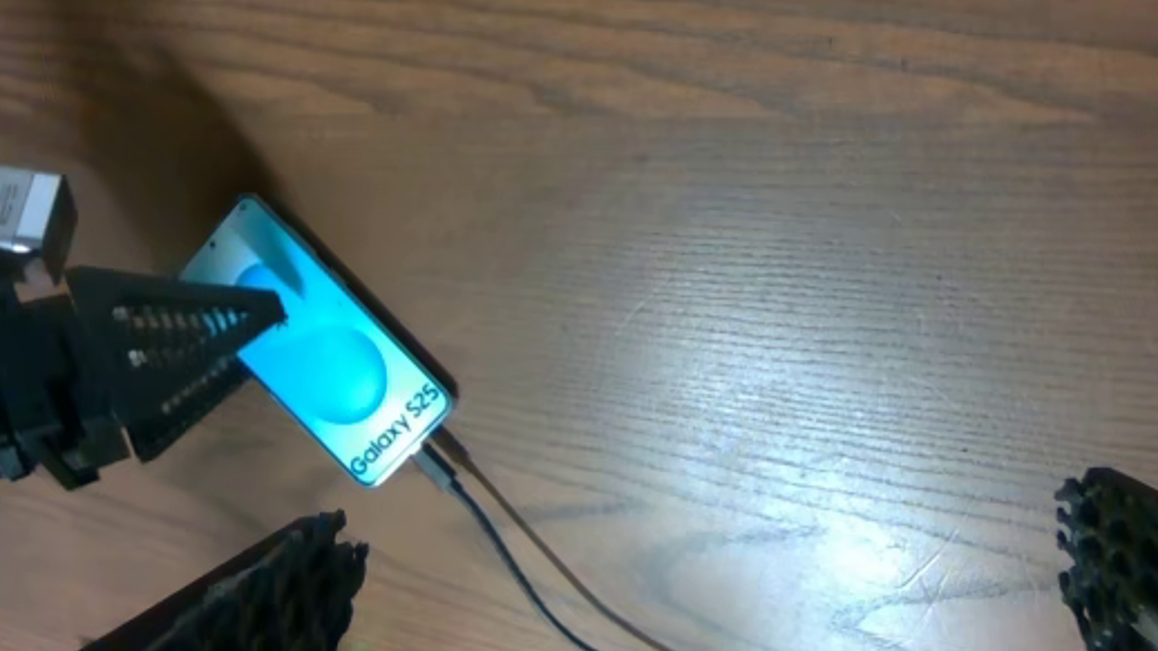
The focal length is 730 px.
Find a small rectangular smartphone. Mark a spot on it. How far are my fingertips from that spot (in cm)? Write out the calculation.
Where the fingertips would meet: at (678, 554), depth ≈ 9.5 cm
Small rectangular smartphone: at (331, 361), depth ≈ 35.4 cm
Forward = object depth − fingertip depth = 35.4 − 9.5 = 25.9 cm
Right of the fingertips ≈ -17.0 cm
Down from the fingertips ≈ 0.1 cm
Distance = √(forward² + right² + down²) = √(25.9² + (-17.0)² + 0.1²) = 31.0 cm
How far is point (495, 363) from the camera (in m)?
0.343
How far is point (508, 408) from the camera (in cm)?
34.9
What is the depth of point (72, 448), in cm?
28.5
